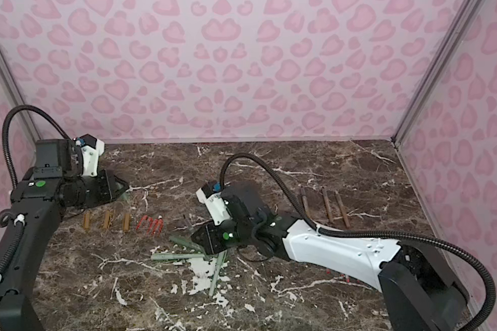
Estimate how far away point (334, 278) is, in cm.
92.9
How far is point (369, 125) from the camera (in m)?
1.23
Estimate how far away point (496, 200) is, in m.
0.88
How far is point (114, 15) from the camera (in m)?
0.95
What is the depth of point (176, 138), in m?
1.26
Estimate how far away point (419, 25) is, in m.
0.97
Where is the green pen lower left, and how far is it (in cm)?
(157, 256), 96.5 cm
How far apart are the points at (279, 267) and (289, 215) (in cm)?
32.5
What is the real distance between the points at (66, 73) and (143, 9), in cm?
30.0
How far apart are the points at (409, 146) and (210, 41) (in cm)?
73.7
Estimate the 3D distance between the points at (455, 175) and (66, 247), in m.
1.06
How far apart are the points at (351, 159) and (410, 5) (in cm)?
45.1
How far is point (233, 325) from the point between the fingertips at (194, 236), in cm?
21.9
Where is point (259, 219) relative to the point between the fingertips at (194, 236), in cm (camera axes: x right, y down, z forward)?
12.2, -6.2, -17.3
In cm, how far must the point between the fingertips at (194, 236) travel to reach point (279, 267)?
24.2
